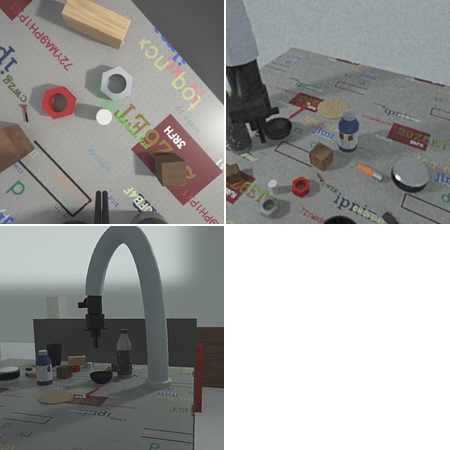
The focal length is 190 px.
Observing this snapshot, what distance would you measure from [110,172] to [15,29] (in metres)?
0.238

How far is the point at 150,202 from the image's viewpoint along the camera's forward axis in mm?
270

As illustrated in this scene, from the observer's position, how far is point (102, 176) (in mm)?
264

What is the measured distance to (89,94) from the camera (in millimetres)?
255

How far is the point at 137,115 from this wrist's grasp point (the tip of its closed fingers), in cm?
13.3

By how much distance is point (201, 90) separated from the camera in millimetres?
262

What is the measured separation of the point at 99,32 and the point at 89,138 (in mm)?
138

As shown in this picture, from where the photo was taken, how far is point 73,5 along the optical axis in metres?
0.209

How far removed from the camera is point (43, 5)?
0.243 m

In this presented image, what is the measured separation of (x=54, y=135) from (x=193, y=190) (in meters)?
0.212

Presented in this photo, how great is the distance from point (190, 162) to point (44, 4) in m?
0.295

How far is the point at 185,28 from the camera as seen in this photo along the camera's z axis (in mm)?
656

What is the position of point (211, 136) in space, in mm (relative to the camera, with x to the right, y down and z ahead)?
(138, 35, 267)

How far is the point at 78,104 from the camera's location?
255mm

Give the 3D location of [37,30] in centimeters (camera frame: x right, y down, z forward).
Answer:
(-10.2, -11.0, 24.5)

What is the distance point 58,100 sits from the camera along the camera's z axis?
25.3 centimetres

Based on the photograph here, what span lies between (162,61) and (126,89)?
0.068 metres

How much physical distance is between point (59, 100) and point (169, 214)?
22.5cm

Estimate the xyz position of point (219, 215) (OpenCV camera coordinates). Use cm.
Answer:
(15.4, 14.8, 27.6)
